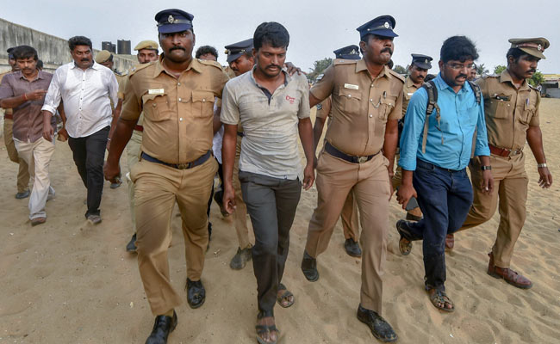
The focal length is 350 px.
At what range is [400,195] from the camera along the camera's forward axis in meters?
3.14

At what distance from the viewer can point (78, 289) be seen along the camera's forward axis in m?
3.21

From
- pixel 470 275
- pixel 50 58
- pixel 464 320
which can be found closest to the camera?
pixel 464 320

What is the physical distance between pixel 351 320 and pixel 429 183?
1404 millimetres

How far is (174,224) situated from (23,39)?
8.59 meters

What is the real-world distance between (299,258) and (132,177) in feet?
6.74

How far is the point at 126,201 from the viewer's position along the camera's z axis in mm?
5355

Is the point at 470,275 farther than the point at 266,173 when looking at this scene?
Yes

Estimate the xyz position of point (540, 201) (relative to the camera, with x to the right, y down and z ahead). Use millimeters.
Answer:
(4845, 553, 6484)

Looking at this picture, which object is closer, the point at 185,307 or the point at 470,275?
the point at 185,307

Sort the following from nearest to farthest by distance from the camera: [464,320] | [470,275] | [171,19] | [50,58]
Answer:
[171,19], [464,320], [470,275], [50,58]

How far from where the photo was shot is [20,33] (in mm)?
9391

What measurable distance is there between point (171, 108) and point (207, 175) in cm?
59

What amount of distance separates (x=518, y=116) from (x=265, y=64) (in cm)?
278

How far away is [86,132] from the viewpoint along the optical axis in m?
4.43

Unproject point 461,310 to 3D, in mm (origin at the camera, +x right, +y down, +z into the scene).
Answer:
(1645, 1262, 3164)

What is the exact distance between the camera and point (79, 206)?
512cm

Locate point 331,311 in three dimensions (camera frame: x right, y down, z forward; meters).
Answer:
(0.45, 1.22, 3.03)

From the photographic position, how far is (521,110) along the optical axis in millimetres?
3615

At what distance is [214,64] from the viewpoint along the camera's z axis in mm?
2865

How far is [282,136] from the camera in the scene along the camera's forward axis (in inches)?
106

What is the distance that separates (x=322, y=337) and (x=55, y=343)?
201 centimetres

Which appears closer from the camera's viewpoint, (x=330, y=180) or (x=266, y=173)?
(x=266, y=173)
